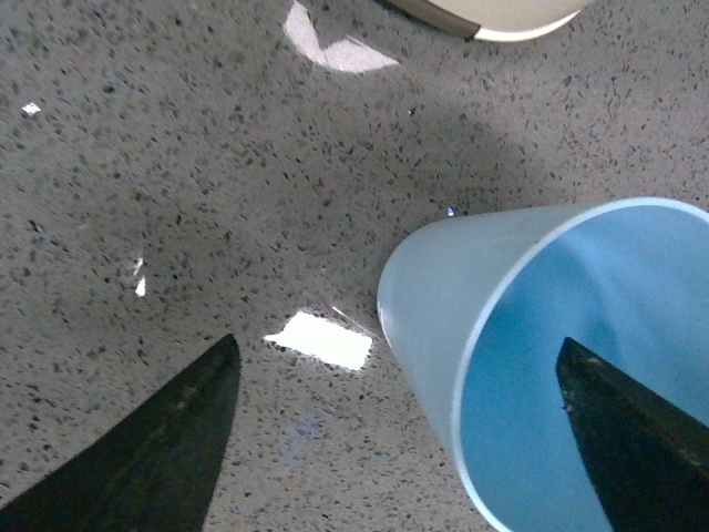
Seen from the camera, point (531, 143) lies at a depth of 17 cm.
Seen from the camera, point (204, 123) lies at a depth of 14 cm.
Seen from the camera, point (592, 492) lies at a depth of 8 cm.
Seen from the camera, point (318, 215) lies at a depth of 15 cm.
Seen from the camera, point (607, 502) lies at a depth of 8 cm.
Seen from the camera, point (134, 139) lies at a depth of 13 cm.
